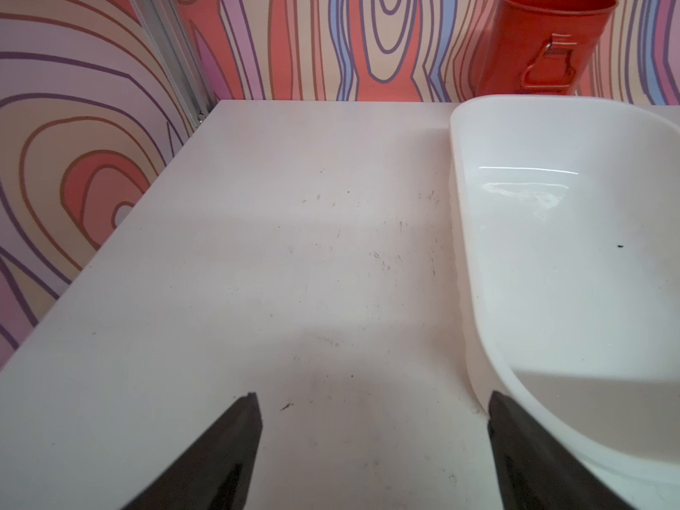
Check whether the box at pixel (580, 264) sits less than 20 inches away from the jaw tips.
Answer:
yep
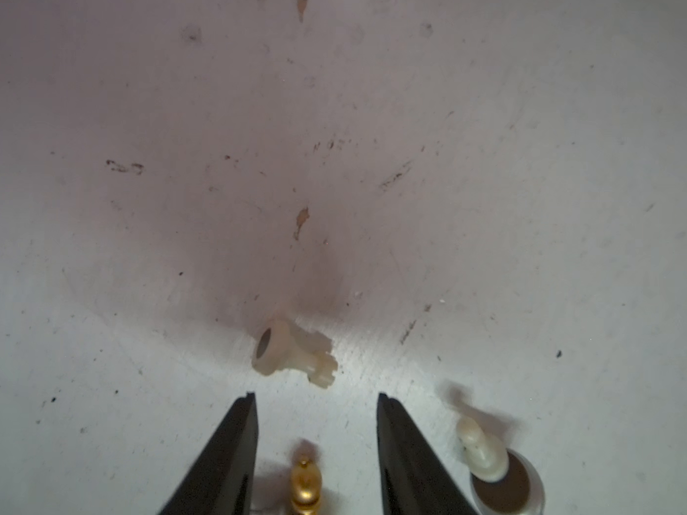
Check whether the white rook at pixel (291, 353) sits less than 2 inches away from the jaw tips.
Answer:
yep
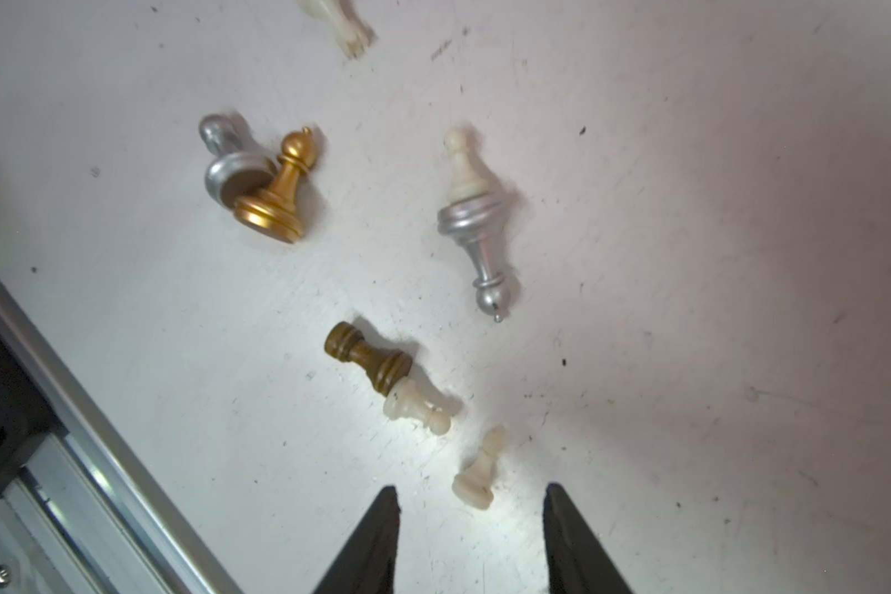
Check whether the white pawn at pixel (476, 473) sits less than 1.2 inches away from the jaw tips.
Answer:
nope
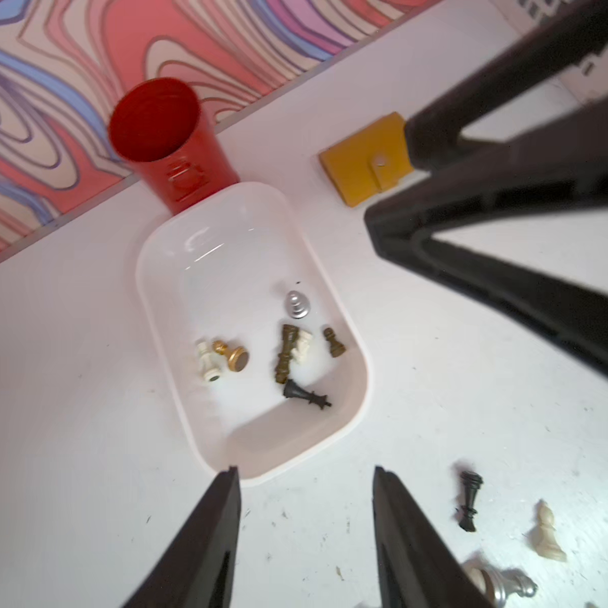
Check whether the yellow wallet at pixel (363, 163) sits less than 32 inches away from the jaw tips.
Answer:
yep
